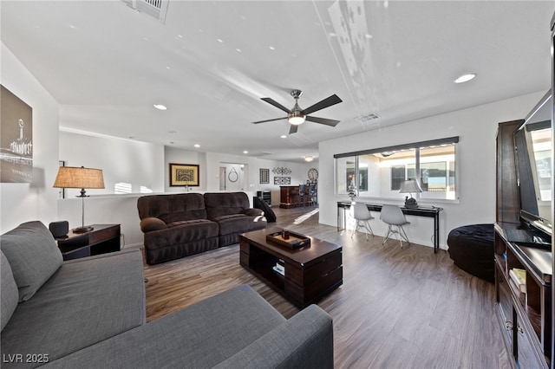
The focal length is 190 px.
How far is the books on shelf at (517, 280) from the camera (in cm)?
108.8
